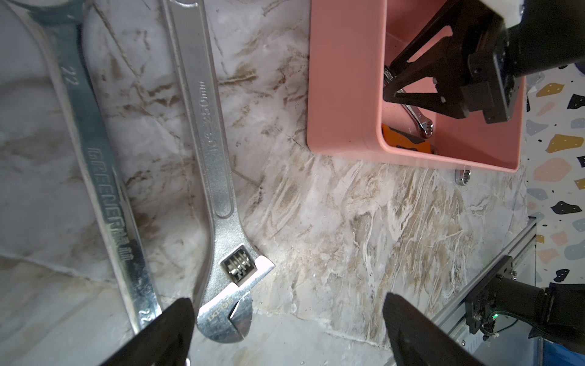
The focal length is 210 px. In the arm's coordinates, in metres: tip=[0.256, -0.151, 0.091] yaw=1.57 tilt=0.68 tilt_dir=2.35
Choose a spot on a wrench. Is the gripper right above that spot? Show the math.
Wrench: at (238, 267)
Spot straight below the gripper: (244, 260)
Gap right in the image: about -0.004 m
Gap up in the image: about -0.004 m
Image right, in the arm's axes = (cos(yaw), sin(yaw)) = (cos(1.57), sin(1.57)) = (0.001, 1.000)
Image up, in the arm's axes = (-sin(yaw), cos(yaw)) = (-1.000, 0.001)
Move = gap right * image right + gap up * image up = -0.004 * (0.001, 1.000) + (-0.004) * (-1.000, 0.001) = (0.004, -0.004) m
Goal = tip + move = (0.256, -0.151) + (0.004, -0.004) = (0.260, -0.155) m
Length of the move = sqrt(0.004^2 + (-0.004)^2) = 0.006 m
Lined up (within 0.02 m)? 0.006 < 0.02, so yes
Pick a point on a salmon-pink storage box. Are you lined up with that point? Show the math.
Salmon-pink storage box: at (360, 32)
Spot straight below the gripper: (244, 260)
Gap right in the image: about 0.055 m
Gap up in the image: about 0.141 m
Image right, in the arm's axes = (cos(yaw), sin(yaw)) = (cos(1.57), sin(1.57)) = (0.001, 1.000)
Image up, in the arm's axes = (-sin(yaw), cos(yaw)) = (-1.000, 0.001)
Move = gap right * image right + gap up * image up = 0.055 * (0.001, 1.000) + 0.141 * (-1.000, 0.001) = (-0.141, 0.055) m
Goal = tip + move = (0.256, -0.151) + (-0.141, 0.055) = (0.115, -0.096) m
Length of the move = sqrt((-0.141)^2 + 0.055^2) = 0.151 m
Lined up (within 0.02 m)? 0.151 >= 0.02, so no
